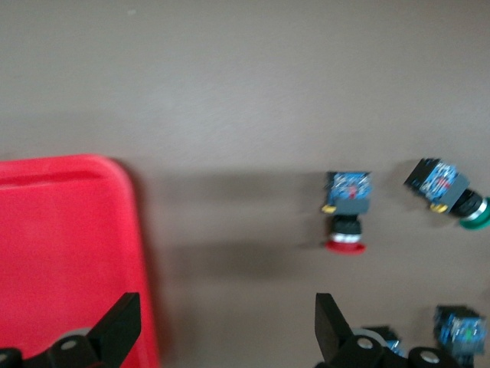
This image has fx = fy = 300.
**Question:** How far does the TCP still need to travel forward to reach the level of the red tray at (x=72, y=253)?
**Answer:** ~13.0 cm

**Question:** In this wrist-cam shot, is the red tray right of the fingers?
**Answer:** no

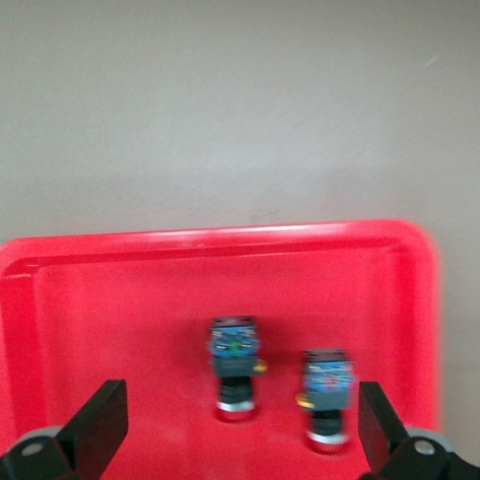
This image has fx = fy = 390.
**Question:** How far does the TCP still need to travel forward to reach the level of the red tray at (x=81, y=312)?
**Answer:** ~14.1 cm

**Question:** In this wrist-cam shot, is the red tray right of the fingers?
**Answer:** no

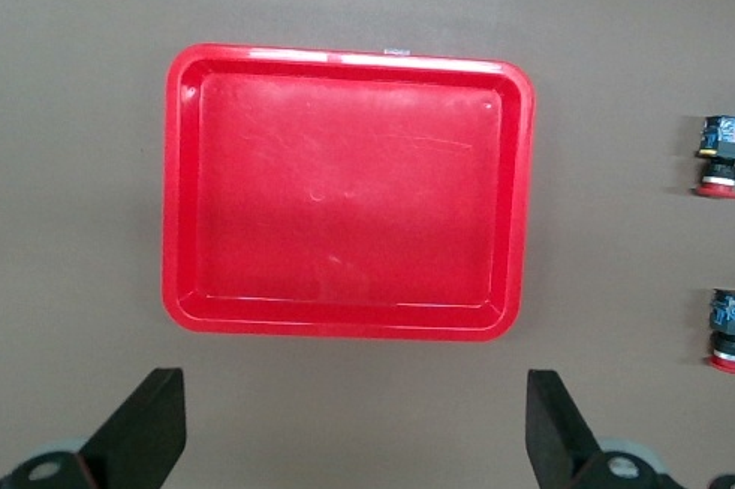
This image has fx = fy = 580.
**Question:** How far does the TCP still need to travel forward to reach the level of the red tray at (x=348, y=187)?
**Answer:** ~39.5 cm

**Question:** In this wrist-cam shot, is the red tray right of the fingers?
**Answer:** no

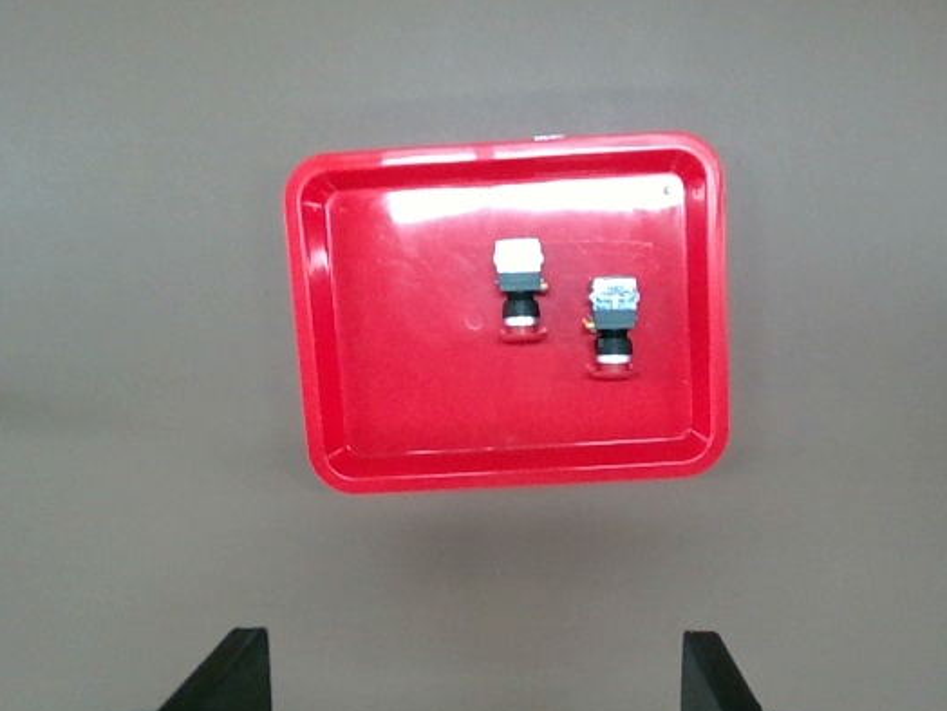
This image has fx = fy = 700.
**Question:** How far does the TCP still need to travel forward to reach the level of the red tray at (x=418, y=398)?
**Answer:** ~41.5 cm

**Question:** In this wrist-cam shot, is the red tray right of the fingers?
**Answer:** no

